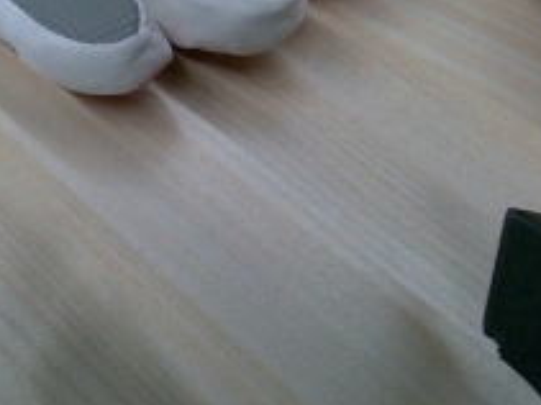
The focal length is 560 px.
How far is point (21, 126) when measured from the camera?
0.412ft

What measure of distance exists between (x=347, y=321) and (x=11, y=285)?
2.73 inches

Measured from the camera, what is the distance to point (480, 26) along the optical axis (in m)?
0.149

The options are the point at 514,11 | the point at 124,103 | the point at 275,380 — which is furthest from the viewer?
the point at 514,11

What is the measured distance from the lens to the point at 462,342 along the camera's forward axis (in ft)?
0.382

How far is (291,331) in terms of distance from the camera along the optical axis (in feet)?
0.372

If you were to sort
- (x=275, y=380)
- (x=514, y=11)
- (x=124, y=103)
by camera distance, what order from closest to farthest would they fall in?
(x=275, y=380)
(x=124, y=103)
(x=514, y=11)

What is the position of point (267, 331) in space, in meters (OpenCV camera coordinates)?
(-0.001, 0.026, 0.113)

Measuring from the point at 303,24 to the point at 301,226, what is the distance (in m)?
0.056

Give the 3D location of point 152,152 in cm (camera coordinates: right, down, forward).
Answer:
(-2.7, -1.2, 12.6)

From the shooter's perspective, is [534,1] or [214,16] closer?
[214,16]

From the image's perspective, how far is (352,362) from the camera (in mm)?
112

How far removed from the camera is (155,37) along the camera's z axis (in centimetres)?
11.3

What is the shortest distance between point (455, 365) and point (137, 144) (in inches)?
3.13

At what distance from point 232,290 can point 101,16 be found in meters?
0.063

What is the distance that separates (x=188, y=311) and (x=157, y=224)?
0.066 feet

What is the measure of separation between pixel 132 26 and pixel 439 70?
7.6cm

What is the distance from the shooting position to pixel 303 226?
0.402 ft

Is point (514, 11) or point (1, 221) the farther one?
point (514, 11)

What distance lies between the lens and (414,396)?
11.1 centimetres

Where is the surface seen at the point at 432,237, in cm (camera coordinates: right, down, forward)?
(3.3, 0.7, 12.5)

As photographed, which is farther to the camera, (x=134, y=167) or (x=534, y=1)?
(x=534, y=1)

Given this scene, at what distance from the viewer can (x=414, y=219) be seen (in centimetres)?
12.6
